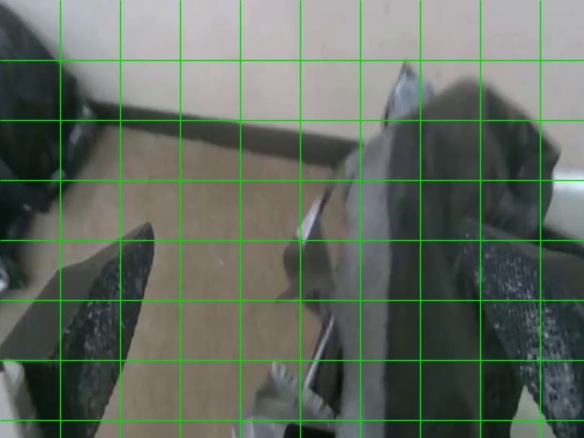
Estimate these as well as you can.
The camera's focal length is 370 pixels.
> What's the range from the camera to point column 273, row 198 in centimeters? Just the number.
66.3
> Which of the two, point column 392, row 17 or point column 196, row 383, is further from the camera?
point column 196, row 383
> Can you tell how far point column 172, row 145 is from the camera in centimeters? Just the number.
75.3
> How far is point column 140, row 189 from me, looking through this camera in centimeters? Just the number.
72.5
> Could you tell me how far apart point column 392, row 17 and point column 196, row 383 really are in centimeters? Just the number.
45.8
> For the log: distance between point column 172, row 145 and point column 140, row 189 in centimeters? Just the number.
9.4
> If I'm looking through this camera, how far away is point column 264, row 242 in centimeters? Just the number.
63.3
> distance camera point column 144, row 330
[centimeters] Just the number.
61.1
